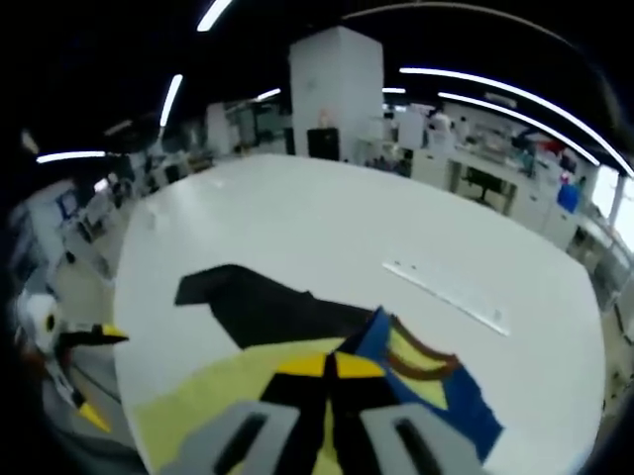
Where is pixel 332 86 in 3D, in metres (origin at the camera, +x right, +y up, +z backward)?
(0.089, 2.110, -1.950)

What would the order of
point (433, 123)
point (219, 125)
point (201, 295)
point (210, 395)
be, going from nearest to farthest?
point (210, 395)
point (201, 295)
point (433, 123)
point (219, 125)

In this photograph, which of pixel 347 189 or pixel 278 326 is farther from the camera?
pixel 347 189

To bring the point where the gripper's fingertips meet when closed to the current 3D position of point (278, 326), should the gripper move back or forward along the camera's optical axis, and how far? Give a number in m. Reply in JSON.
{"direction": "forward", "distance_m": 0.174}

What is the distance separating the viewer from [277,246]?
0.47 metres

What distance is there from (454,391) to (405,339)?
0.361 feet

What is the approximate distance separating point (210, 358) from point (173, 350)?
7.9cm

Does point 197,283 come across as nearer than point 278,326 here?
No

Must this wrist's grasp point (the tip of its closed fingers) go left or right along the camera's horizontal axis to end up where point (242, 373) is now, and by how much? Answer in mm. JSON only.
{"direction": "left", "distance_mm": 124}

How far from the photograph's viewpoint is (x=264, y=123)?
4814 mm

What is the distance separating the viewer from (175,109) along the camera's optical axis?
318.6cm

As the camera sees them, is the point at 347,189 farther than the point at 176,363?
Yes

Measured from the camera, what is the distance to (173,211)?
732 mm

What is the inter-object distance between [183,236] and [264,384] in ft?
1.77

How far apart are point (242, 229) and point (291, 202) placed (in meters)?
0.20

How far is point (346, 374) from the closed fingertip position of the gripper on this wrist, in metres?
0.04

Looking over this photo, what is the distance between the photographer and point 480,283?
351 mm

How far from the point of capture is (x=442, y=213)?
602 millimetres

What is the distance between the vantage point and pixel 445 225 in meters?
0.54

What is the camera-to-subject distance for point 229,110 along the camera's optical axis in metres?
4.16

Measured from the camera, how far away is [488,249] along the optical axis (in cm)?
44.0

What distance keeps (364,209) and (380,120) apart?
2.04 meters

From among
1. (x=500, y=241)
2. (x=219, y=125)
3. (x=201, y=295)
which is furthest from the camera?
(x=219, y=125)

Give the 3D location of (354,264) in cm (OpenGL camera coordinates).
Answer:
(5.8, -1.7, -41.7)

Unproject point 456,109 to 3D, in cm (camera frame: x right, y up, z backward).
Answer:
(378.3, 425.5, -398.7)

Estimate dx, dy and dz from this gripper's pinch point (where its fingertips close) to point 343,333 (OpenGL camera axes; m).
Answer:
(0.015, -0.058, -0.160)

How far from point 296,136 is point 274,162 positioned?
186.9 cm
